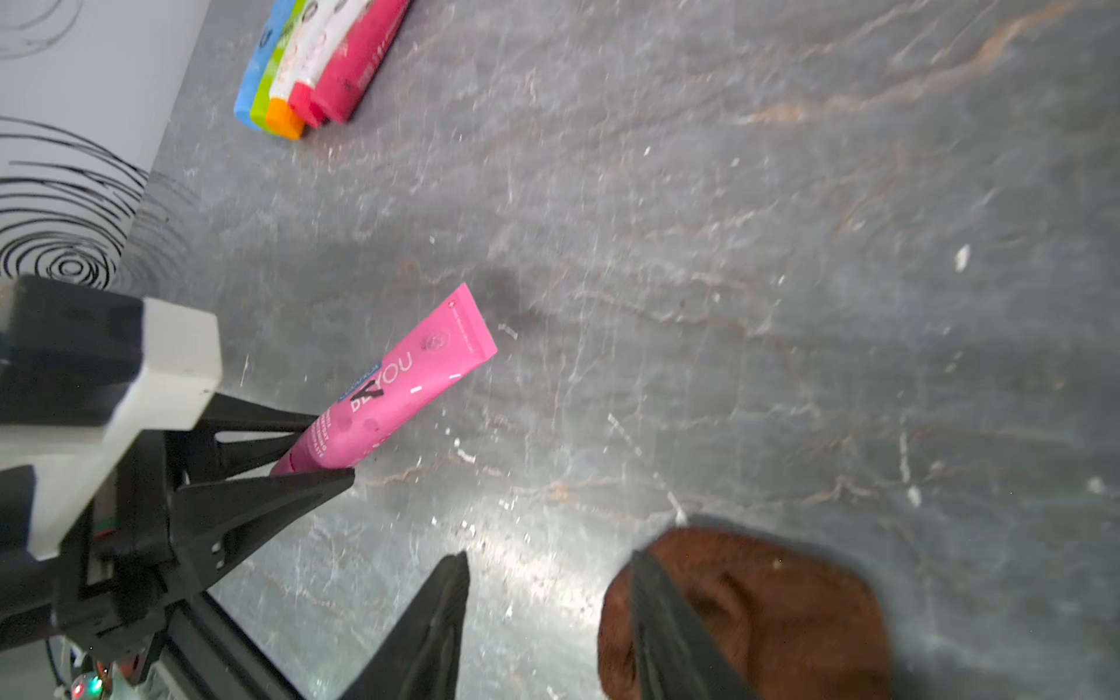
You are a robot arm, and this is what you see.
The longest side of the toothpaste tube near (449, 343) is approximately 0.119 metres.
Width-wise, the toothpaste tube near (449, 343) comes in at 0.030 metres.
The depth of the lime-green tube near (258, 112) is 0.347 metres.
